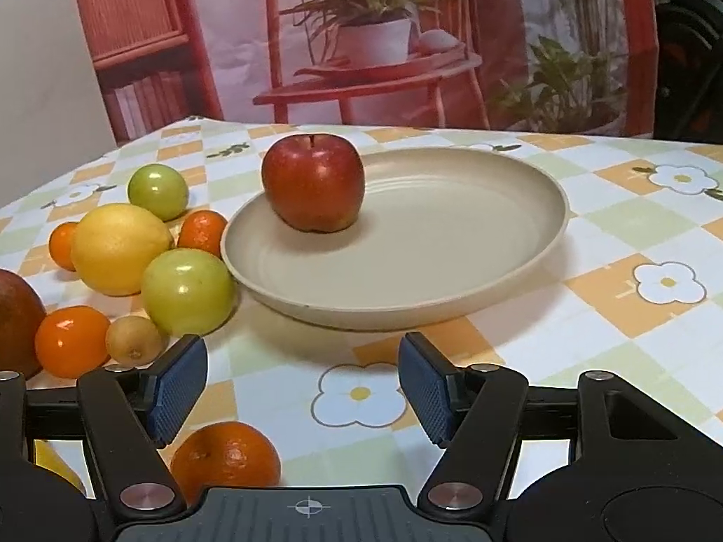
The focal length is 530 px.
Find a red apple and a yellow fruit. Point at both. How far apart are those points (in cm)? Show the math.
Red apple: pixel (312, 175), depth ≈ 30.2 cm
Yellow fruit: pixel (118, 238), depth ≈ 29.0 cm
Offset across the image ≈ 11.8 cm
Depth offset = 30.2 − 29.0 = 1.2 cm
Straight-line distance = √(offset across the image² + depth offset²) = √(11.8² + 1.2²) = 11.9 cm
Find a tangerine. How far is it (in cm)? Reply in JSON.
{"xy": [71, 349], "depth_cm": 23.2}
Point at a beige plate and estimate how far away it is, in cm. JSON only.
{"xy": [449, 225], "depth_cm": 30.6}
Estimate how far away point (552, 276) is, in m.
0.245
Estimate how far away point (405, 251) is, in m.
0.293
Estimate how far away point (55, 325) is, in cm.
23.6
